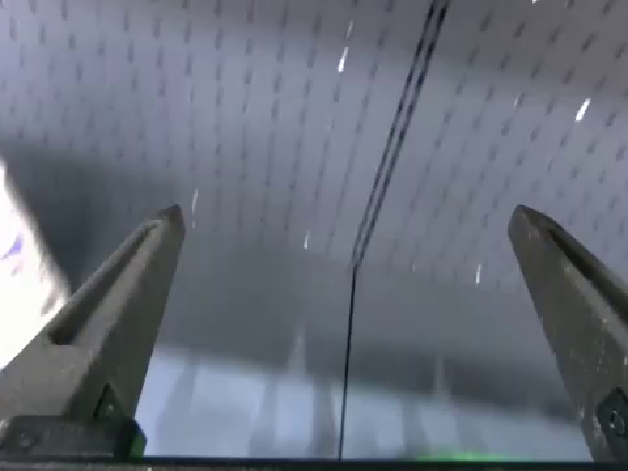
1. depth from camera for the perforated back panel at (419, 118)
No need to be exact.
0.38 meters
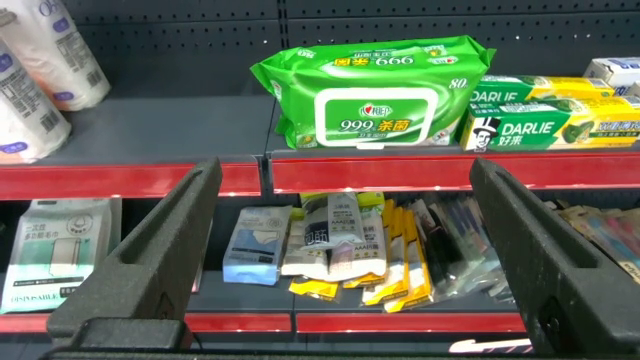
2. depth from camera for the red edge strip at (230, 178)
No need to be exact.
0.38 meters
